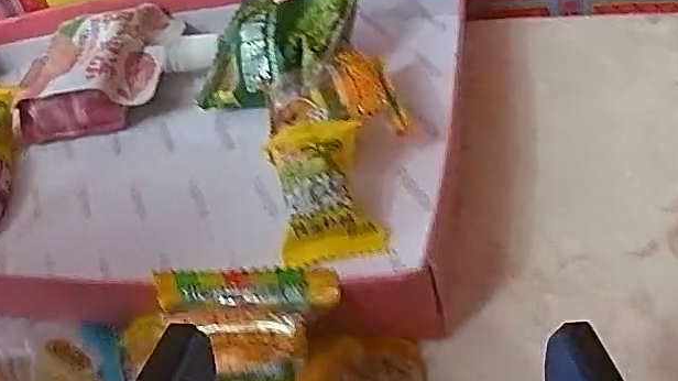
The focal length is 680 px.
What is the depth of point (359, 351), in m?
0.164
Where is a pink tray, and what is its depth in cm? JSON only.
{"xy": [183, 188], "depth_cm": 24.8}
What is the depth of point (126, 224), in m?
0.240
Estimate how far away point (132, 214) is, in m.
0.243
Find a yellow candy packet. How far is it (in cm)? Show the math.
Location: (312, 153)
Endpoints: (312, 122), (337, 259)
Size in pixels = sqrt((337 - 312)^2 + (259 - 122)^2) = 139 px
True size ≈ 4.5 cm
Distance = focal length * true size / size in pixels = 680 * 4.5 / 139 = 22.0 cm
